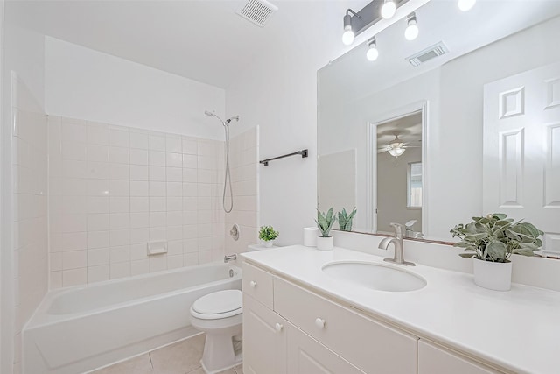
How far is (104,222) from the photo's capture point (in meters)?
2.09

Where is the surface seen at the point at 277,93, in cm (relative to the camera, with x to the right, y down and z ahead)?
(-2, -79, 195)

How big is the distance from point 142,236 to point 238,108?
1.64m

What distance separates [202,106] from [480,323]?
282 centimetres

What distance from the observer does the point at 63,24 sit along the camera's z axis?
1.75 m

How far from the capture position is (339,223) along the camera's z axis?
1454 millimetres

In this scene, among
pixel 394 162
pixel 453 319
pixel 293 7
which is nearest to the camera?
pixel 453 319

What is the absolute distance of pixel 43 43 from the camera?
186 cm

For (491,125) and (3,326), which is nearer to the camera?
(491,125)

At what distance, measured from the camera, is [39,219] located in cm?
168

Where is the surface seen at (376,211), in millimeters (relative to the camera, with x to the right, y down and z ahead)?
(535, 135, 1278)

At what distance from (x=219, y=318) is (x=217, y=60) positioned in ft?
7.28

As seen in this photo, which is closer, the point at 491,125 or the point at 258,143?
the point at 491,125

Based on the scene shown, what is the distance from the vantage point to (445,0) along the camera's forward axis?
103 centimetres

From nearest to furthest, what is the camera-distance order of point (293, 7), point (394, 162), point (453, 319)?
1. point (453, 319)
2. point (394, 162)
3. point (293, 7)

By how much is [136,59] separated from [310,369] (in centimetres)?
276

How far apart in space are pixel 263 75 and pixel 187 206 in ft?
5.11

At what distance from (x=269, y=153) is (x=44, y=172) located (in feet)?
5.83

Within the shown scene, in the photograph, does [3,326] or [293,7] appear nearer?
[3,326]

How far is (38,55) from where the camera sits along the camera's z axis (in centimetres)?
176

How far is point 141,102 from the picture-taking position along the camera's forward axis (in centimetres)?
231

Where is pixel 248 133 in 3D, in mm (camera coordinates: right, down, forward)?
(-327, -546, 2365)

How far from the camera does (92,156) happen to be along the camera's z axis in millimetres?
2062
